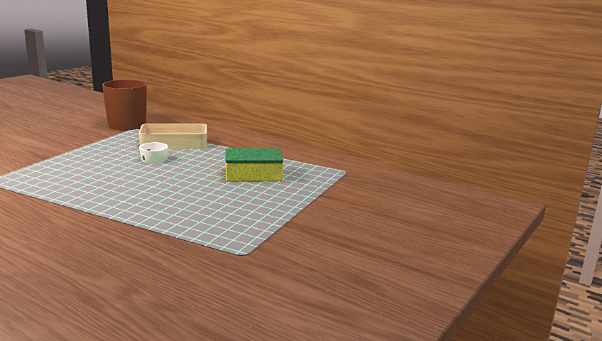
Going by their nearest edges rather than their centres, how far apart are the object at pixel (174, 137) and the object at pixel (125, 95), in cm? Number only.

7

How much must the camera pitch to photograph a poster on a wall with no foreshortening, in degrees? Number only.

21

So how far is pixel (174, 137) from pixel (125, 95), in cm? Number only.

17

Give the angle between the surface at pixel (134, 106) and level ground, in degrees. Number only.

87

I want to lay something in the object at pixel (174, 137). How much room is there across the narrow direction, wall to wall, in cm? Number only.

7

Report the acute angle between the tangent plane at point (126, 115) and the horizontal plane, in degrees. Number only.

86

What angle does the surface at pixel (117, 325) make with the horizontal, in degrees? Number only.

0

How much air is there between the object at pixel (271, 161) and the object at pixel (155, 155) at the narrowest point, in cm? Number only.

11

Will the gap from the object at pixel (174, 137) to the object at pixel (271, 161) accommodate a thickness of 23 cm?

Nope

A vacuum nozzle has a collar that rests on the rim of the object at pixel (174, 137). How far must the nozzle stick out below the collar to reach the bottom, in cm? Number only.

3

